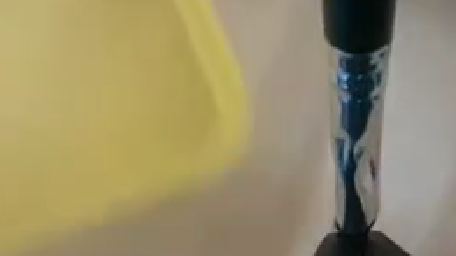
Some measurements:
depth to the thin dark-handled brush at 356,43: 6.6 cm
range to the spot at 58,211: 22.5 cm
deeper object, the spot at 362,39 vs the spot at 67,246: the spot at 67,246
